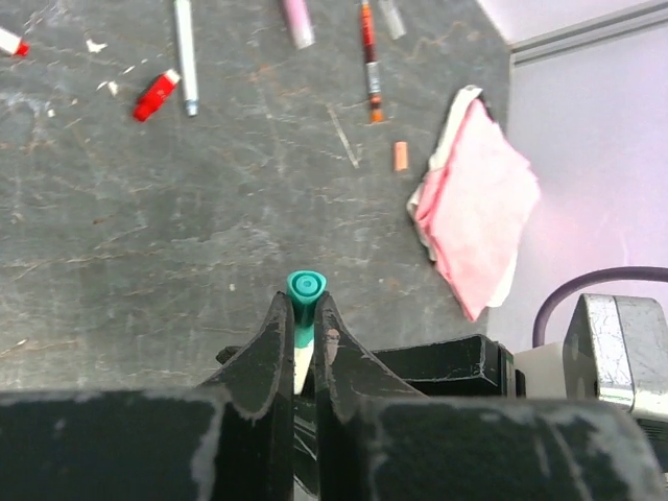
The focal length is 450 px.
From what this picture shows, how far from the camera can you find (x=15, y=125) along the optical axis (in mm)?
237

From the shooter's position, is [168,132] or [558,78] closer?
[168,132]

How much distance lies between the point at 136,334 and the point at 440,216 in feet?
1.154

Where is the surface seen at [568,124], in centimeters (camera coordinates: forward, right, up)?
(71.9, 36.5, 19.7)

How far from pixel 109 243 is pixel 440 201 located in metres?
0.361

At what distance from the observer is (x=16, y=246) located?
0.779 feet

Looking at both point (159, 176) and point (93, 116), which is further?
point (159, 176)

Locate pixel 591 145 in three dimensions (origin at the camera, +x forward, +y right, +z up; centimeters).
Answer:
(68.9, 38.4, 15.7)

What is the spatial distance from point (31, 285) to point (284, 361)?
21.9 cm

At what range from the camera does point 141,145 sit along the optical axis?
0.289 metres

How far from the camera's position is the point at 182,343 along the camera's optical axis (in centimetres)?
31.2

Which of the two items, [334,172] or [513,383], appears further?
[334,172]

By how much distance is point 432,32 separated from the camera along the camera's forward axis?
22.20 inches

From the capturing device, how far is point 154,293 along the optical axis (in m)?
0.297

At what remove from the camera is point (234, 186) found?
13.56 inches

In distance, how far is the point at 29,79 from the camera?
242 mm

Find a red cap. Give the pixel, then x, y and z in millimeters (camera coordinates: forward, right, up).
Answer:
[157,94], at (283, -114, 100)

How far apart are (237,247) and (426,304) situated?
11.32 inches
